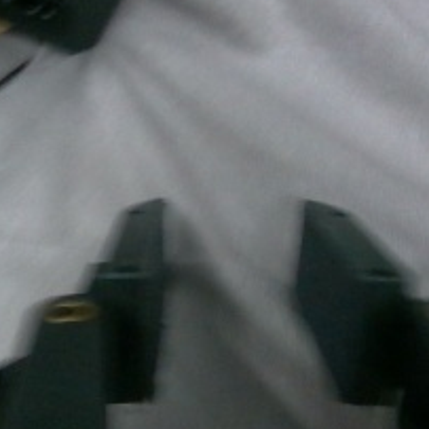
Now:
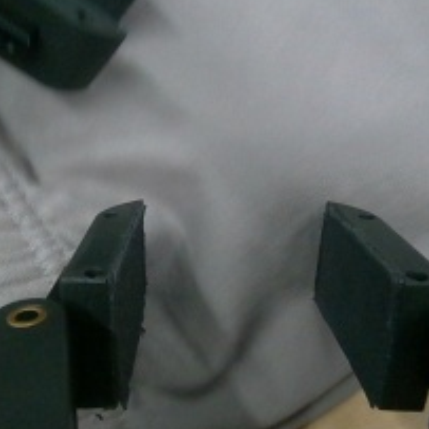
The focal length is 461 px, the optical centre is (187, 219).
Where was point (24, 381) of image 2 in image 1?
on the gripper
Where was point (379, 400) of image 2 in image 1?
on the gripper
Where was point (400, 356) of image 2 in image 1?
on the gripper
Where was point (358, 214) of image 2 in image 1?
on the gripper
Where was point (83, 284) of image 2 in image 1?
on the gripper
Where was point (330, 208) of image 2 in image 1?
on the gripper
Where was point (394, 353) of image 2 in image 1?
on the gripper
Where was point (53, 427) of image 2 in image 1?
on the gripper
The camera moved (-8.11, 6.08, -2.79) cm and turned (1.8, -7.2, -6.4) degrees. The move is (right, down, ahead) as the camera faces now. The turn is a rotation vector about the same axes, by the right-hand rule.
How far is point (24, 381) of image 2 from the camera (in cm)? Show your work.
In image 1: it moves with the camera, so can't triangulate
Depth by eye: about 5.4 cm
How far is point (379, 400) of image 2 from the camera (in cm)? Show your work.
In image 1: it moves with the camera, so can't triangulate
Depth by eye: about 7.1 cm
